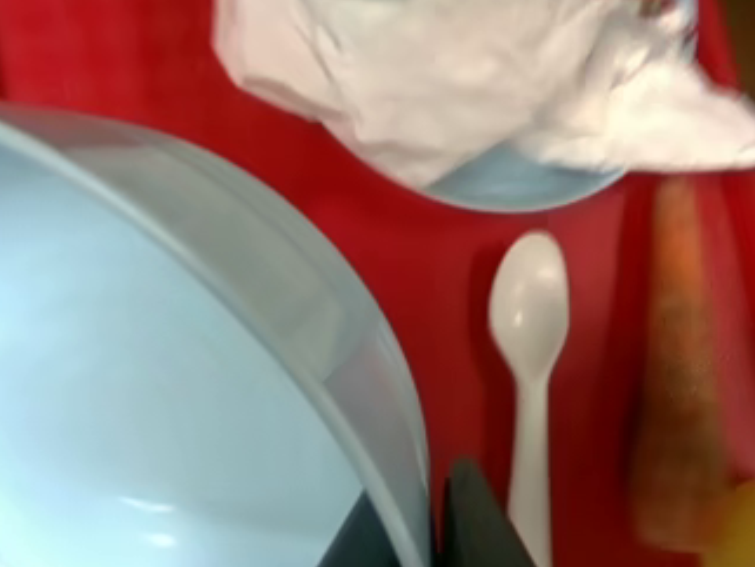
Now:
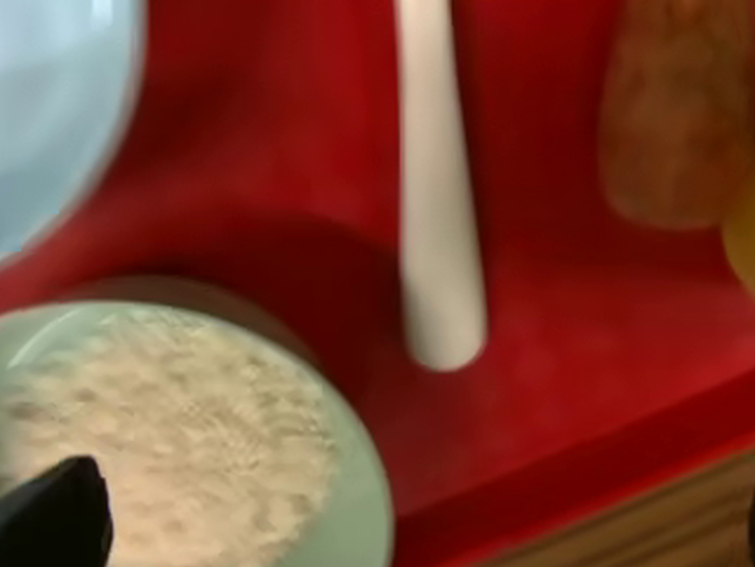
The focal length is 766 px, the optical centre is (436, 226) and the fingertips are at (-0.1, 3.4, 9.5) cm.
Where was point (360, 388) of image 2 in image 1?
out of view
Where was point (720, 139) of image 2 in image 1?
[710, 494]
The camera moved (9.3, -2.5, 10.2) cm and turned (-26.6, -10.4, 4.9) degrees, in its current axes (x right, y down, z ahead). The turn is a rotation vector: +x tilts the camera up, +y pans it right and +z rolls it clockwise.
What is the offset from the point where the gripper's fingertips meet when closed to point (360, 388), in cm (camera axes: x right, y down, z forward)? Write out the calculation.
Match in image 1: out of view, so can't triangulate
Depth ≈ 21.7 cm
Right of the camera = (x - centre x) · depth / focal length = (360 - 436) · 21.7 / 766 = -2.2 cm
Down from the camera = (y - centre y) · depth / focal length = (388 - 226) · 21.7 / 766 = 4.6 cm
From the fingertips = (right, down, depth) - fingertips = (-2.2, 4.6, 21.7) - (-0.1, 3.4, 9.5) = (-2.1, 1.2, 12.2) cm
Between the fingers? no
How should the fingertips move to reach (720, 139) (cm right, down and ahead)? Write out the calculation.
Match in image 1: (710, 494)
Lens distortion: small
With the camera's turn undone = (710, 494) rotated by (26.6, 10.4, -4.9) degrees = (872, 102)
Disparity in x = 872 - 720 = 152 px
Pixels from centre = 872 - 436 = 436 px
Depth = (focal length · move right - pixels from centre · move ahead) / disparity = (766 · 9.3 - 436 · 10.2) / 152 = (7123.8 - 4447.2) / 152 = 2676.6 / 152 = 17.6 cm
Right of the camera = (x - centre x) · depth / focal length = (720 - 436) · 17.6 / 766 = 6.5 cm
Down from the camera = (y - centre y) · depth / focal length = (139 - 226) · 17.6 / 766 = -2.0 cm
From the fingertips = (right, down, depth) - fingertips = (6.5, -2.0, 17.6) - (-0.1, 3.4, 9.5) = (6.6, -5.4, 8.1) cm
Between the fingers? no
